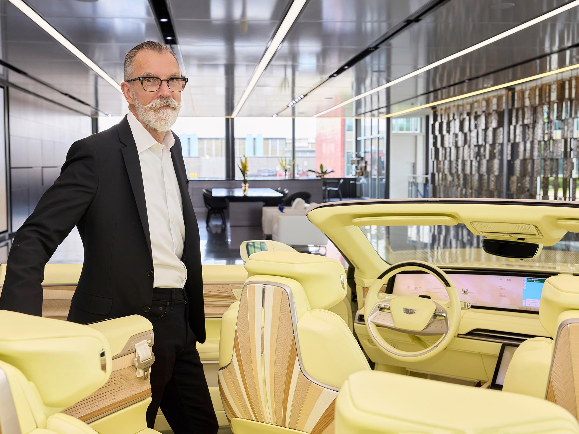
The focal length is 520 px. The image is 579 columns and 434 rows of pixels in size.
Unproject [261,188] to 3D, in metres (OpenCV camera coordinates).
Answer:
(-0.96, -0.97, 17.60)

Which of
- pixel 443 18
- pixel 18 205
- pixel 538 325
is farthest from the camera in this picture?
pixel 18 205

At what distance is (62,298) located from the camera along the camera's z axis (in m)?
2.50

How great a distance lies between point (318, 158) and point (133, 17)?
1527 cm

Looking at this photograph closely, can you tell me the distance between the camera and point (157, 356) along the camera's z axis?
1654mm

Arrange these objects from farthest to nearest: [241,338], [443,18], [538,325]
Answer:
[443,18]
[538,325]
[241,338]

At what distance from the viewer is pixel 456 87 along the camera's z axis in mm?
11986

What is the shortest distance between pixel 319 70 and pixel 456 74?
8.98 ft

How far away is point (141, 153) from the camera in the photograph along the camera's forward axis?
5.73 ft

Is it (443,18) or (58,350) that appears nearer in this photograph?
(58,350)

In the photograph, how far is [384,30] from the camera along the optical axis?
6.82 metres

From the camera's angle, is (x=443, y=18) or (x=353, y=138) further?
(x=353, y=138)

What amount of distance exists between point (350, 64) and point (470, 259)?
7.00 m

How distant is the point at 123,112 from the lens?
17.6 metres

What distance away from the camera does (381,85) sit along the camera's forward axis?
11.7 metres

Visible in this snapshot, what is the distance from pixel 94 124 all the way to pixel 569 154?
51.7ft

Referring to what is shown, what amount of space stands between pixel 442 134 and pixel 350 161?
6038 mm

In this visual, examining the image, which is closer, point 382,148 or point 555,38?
point 555,38

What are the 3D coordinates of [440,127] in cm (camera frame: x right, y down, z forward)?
(476, -282, 1655)

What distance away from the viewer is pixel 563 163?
35.1 feet

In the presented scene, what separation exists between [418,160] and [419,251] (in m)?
17.1

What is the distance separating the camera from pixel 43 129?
44.3 feet

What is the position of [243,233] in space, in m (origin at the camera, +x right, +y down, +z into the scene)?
(-1.00, 0.36, 11.24)
